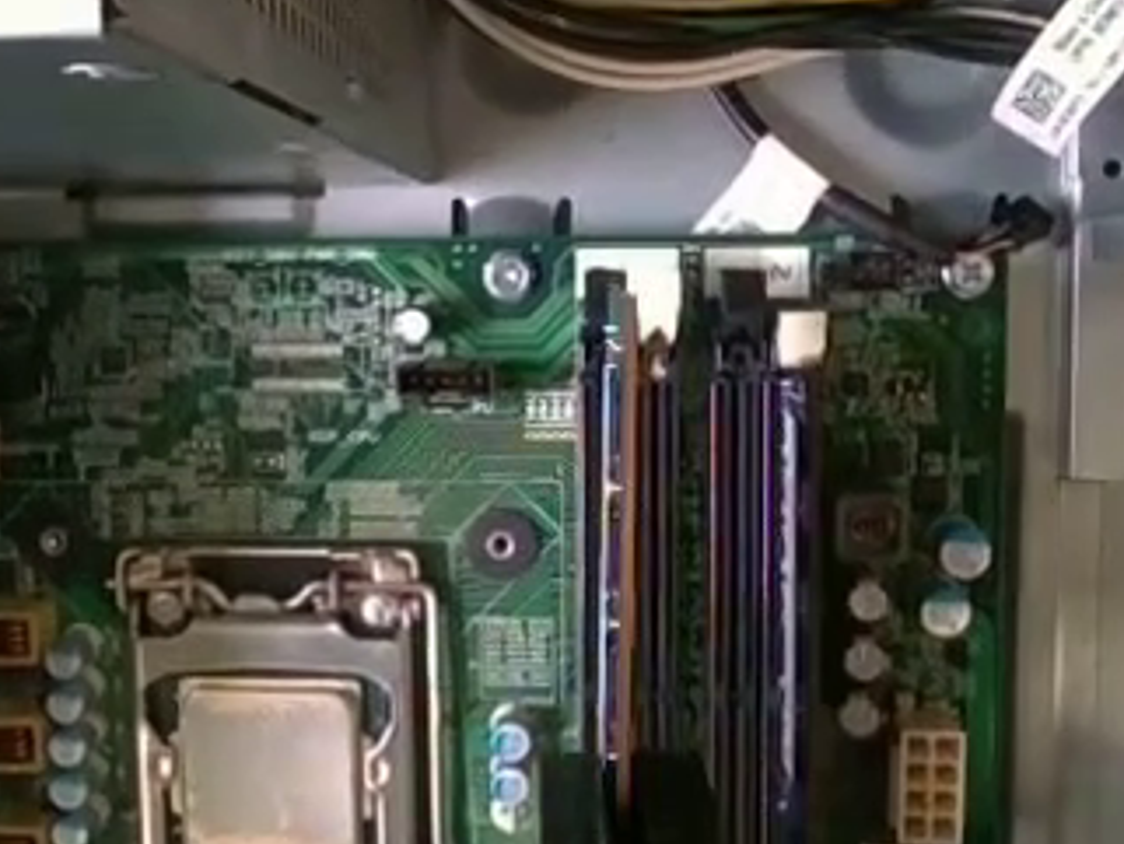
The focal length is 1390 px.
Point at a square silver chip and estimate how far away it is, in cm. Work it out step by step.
Location: (271, 751)
Opposite edges: (173, 777), (365, 777)
Apparent size = 365 − 173 = 192 px
True size ≈ 3.2 cm
Distance = focal length × true size / apparent size = 1390 × 3.2 / 192 = 23.2 cm
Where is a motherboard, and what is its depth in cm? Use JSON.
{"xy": [5, 611], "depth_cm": 22.7}
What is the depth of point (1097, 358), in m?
0.22
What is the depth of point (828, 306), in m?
0.22
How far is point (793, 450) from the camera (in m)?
0.20
